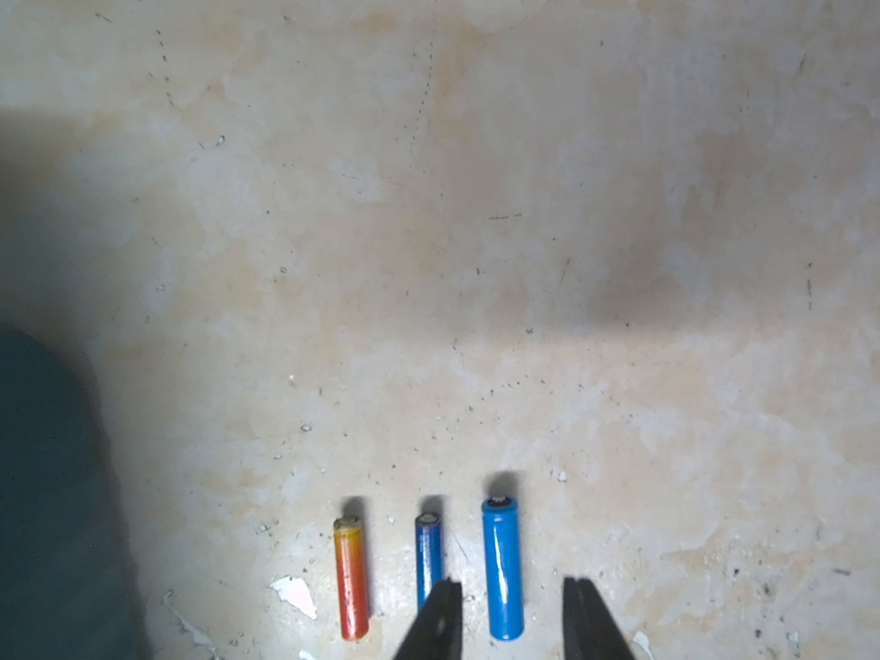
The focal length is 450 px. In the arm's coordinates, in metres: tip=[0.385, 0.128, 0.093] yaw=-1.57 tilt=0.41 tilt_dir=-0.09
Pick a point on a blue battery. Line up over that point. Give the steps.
Blue battery: pixel (500, 522)
Going straight down, the gripper lands at: (485, 479)
Error right in the picture: about 0.005 m
Error up in the picture: about -0.011 m
Picture right, in the arm's axes = (cos(yaw), sin(yaw)) = (cos(-1.57), sin(-1.57)) = (0.001, -1.000)
Picture up, in the arm's axes = (-sin(yaw), cos(yaw)) = (1.000, 0.001)
Move = error right * picture right + error up * picture up = 0.005 * (0.001, -1.000) + (-0.011) * (1.000, 0.001) = (-0.011, -0.005) m
New position = tip + move = (0.385, 0.128) + (-0.011, -0.005) = (0.374, 0.123) m
Distance to move = sqrt((-0.011)^2 + (-0.005)^2) = 0.012 m
Already lined up (within 0.02 m)? 0.012 < 0.02, so yes
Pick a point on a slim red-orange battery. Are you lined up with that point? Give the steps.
Slim red-orange battery: pixel (350, 552)
Going straight down, the gripper lands at: (485, 479)
Error right in the picture: about -0.050 m
Error up in the picture: about -0.022 m
Picture right, in the arm's axes = (cos(yaw), sin(yaw)) = (cos(-1.57), sin(-1.57)) = (0.001, -1.000)
Picture up, in the arm's axes = (-sin(yaw), cos(yaw)) = (1.000, 0.001)
Move = error right * picture right + error up * picture up = -0.050 * (0.001, -1.000) + (-0.022) * (1.000, 0.001) = (-0.022, 0.050) m
New position = tip + move = (0.385, 0.128) + (-0.022, 0.050) = (0.363, 0.178) m
Distance to move = sqrt((-0.022)^2 + 0.050^2) = 0.055 m
Lined up (within 0.02 m)? 0.055 >= 0.02, so no
